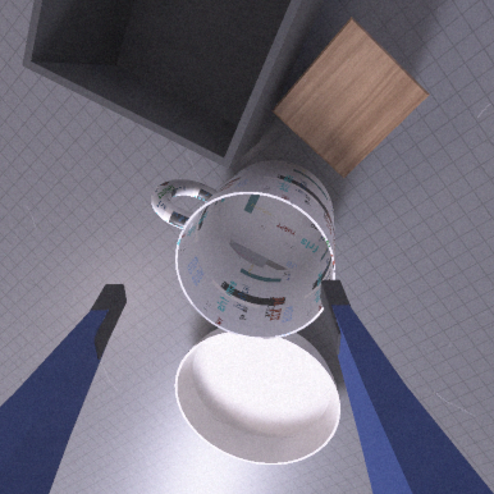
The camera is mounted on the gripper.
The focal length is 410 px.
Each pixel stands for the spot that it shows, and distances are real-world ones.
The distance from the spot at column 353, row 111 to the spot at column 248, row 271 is 13.0cm.
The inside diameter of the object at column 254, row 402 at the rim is 12.3cm.
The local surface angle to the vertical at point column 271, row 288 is 1°.
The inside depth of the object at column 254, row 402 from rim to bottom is 2.1cm.
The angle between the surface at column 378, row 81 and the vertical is 90°.
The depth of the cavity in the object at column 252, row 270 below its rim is 7.9cm.
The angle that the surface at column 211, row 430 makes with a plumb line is 14°.
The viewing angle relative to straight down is 26°.
